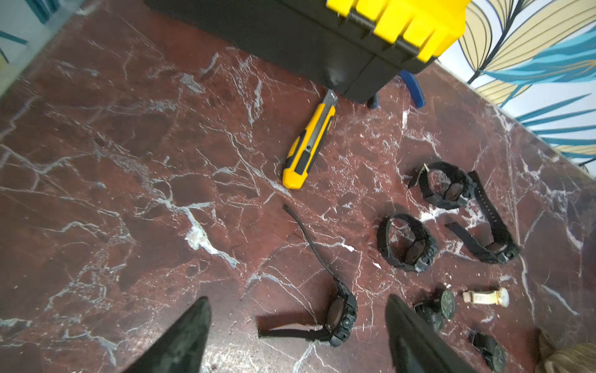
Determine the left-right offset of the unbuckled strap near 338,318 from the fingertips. right: 5 cm
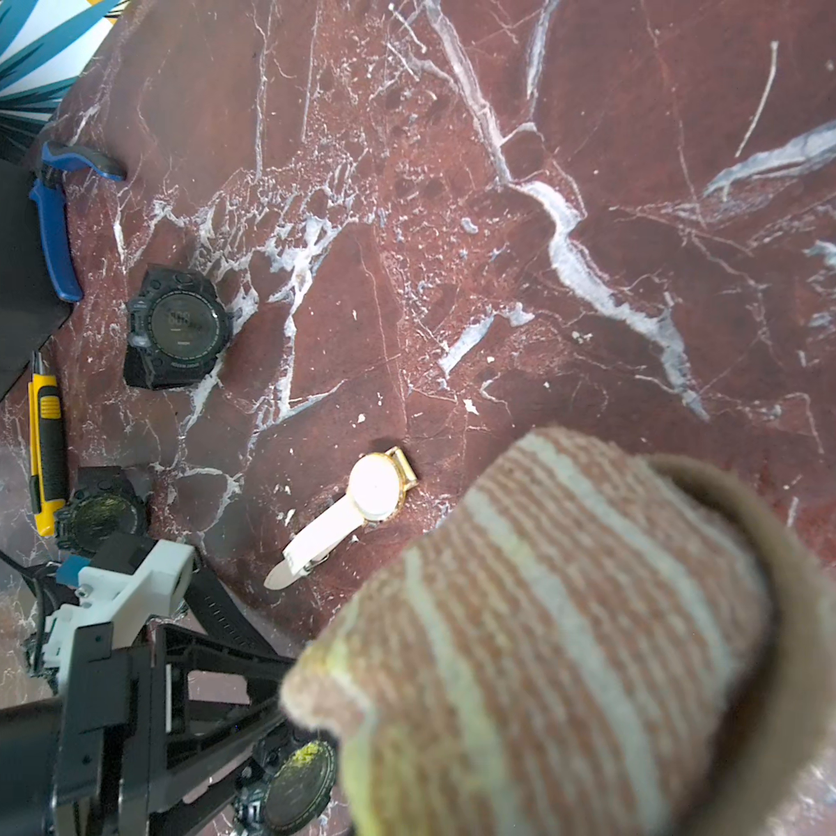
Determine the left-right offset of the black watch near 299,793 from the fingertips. left: 8 cm
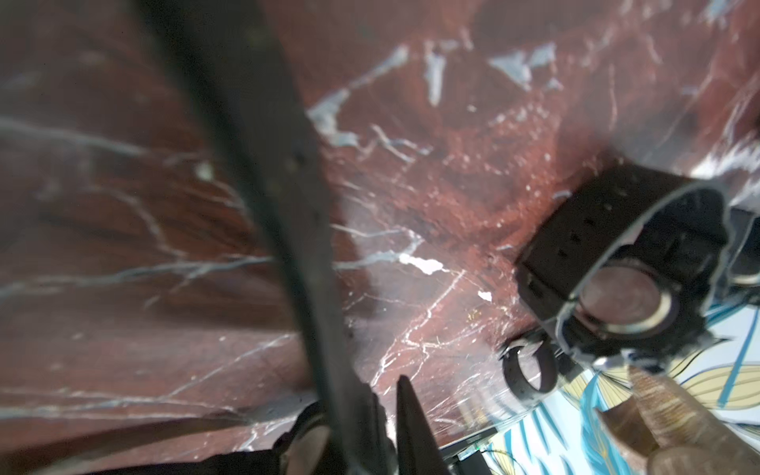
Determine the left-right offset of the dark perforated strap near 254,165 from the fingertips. left: 2 cm
